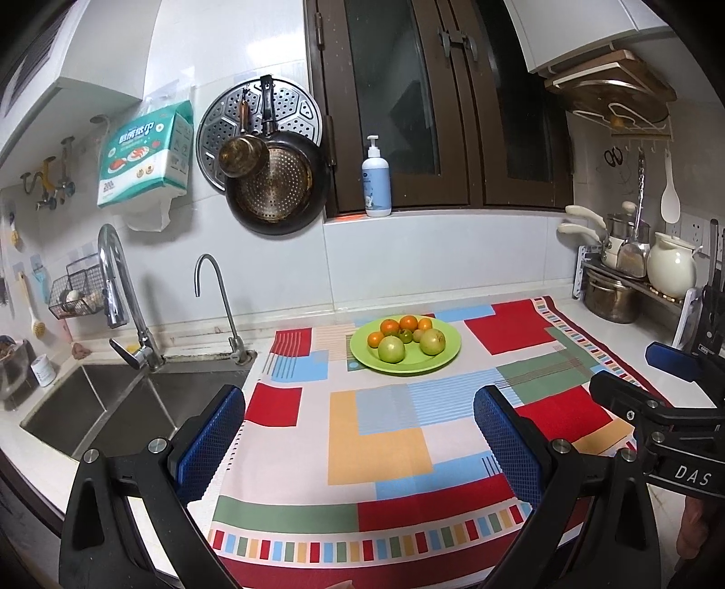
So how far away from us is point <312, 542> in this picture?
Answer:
Approximately 21.1 centimetres
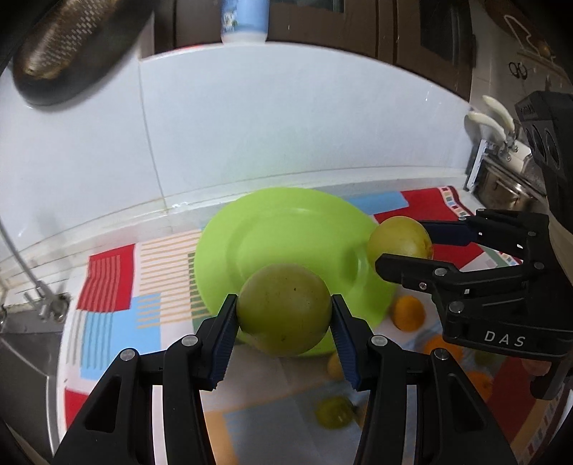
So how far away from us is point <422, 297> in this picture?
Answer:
Approximately 21.6 centimetres
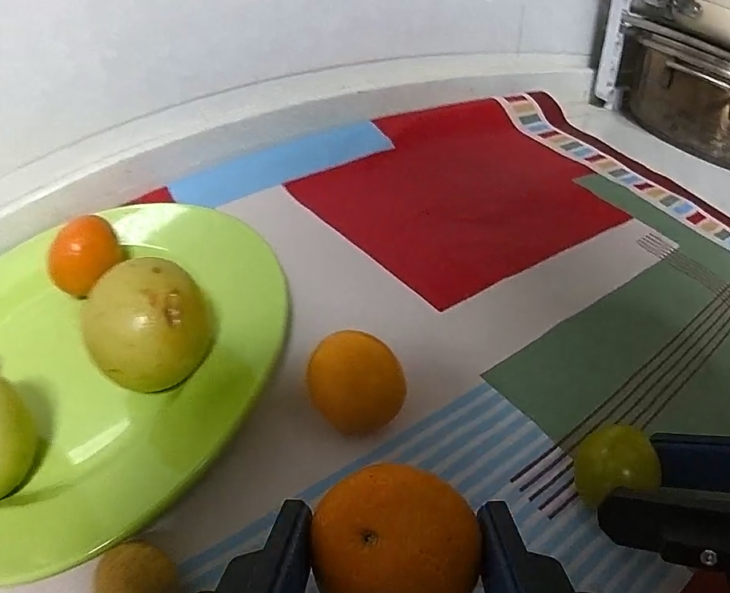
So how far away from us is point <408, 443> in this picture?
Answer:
Approximately 16.4 centimetres
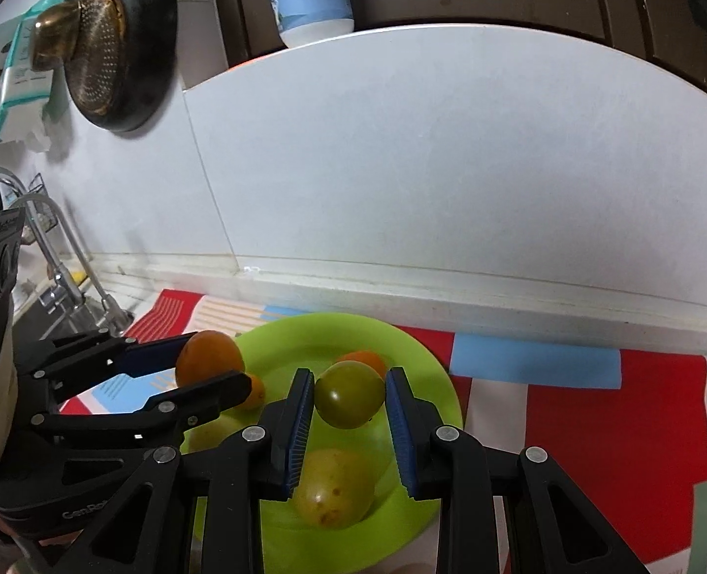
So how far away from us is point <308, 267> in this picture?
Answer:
Approximately 29.1 centimetres
